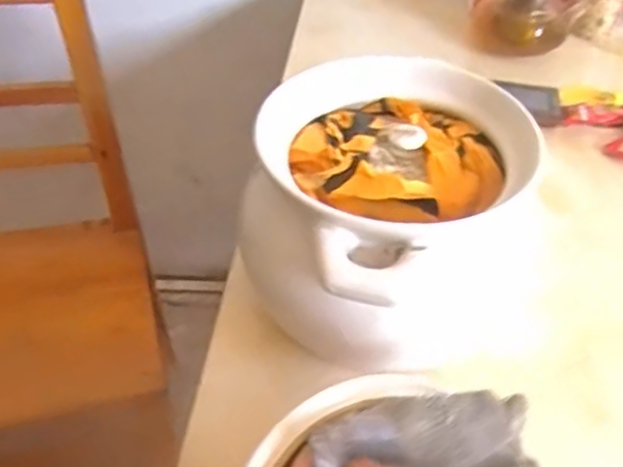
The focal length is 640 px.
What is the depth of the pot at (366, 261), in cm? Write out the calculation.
Edge pixels: (390, 56), (390, 370)
Actual size ≈ 21.5 cm
Size in pixels = 370 - 56 = 314 px
Depth = focal length * actual size / size in pixels = 640 * 21.5 / 314 = 43.8 cm
